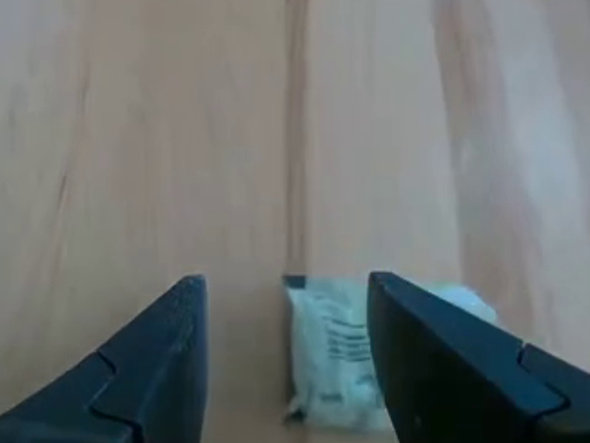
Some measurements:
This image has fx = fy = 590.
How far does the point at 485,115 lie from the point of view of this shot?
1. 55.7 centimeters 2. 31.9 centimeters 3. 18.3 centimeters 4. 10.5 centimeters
3
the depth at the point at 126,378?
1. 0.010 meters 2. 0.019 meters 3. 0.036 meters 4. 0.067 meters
4
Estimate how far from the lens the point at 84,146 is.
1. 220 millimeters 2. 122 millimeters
2
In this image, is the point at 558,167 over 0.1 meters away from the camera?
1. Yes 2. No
1
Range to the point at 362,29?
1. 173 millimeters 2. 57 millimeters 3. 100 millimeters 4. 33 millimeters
1
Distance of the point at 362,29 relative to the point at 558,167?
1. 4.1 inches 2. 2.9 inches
2
